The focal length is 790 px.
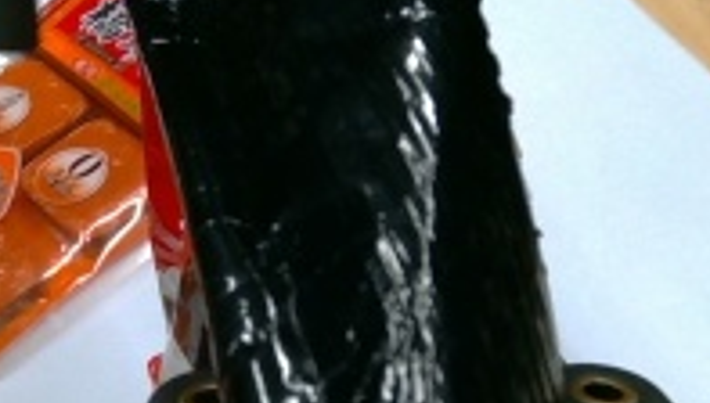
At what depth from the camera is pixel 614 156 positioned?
413 millimetres

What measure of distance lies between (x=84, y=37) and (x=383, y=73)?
41.8 centimetres

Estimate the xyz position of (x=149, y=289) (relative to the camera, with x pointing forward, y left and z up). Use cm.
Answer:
(36.0, 9.6, -4.1)

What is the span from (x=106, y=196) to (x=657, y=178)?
0.27 meters

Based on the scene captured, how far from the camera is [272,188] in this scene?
69mm

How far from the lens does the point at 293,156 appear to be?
7.0 cm

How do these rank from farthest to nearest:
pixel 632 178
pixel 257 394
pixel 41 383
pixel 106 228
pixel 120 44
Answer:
pixel 120 44
pixel 632 178
pixel 106 228
pixel 41 383
pixel 257 394

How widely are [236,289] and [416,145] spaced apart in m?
0.02

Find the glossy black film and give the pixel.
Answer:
(358,199)

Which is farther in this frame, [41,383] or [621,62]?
[621,62]

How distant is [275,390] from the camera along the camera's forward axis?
60 mm

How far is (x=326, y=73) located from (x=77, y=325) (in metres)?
0.31

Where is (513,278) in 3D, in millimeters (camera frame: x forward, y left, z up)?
(67, -13, -7)

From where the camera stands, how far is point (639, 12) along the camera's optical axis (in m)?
0.48

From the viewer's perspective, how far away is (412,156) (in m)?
0.07

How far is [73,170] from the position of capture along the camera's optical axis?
0.38 m

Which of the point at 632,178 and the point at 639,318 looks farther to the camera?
the point at 632,178

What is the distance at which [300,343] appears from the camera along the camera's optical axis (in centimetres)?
6.2
